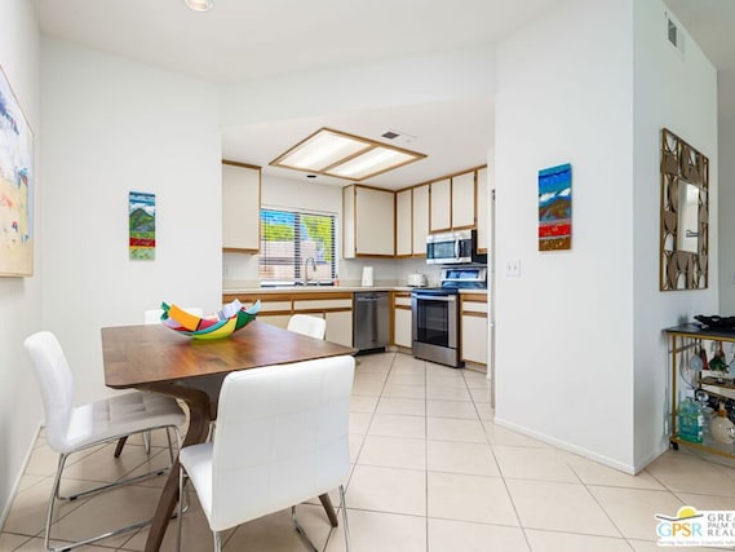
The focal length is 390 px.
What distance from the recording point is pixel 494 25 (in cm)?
251

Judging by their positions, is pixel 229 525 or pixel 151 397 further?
pixel 151 397

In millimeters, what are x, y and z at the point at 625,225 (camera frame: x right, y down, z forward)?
(1349, -263, 2049)

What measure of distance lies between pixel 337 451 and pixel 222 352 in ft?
2.07

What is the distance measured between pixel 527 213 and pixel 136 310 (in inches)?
114

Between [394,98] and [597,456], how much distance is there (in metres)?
2.66

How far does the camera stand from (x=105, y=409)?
5.77 feet

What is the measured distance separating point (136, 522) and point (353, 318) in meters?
3.31

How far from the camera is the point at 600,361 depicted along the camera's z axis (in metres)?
2.16

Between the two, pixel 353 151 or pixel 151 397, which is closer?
pixel 151 397

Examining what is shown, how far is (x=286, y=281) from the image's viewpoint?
4.98 metres

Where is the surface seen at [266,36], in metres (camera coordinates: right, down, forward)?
(-0.69, -1.63, 2.64)

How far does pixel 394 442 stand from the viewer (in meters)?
2.40

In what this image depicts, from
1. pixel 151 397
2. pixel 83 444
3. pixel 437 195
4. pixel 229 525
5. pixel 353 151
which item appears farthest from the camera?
pixel 437 195

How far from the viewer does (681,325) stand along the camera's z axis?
246cm

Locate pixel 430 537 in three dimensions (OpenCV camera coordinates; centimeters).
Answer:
(25, 103, 153)

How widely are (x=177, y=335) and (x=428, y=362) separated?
3.17 meters

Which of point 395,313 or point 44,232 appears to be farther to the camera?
point 395,313

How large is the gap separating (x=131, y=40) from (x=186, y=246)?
1.48 meters

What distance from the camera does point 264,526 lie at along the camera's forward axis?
1589 mm

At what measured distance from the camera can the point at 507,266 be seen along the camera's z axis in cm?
267

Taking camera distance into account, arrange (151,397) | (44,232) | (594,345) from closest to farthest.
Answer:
(151,397) → (594,345) → (44,232)

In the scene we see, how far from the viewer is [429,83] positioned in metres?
2.84
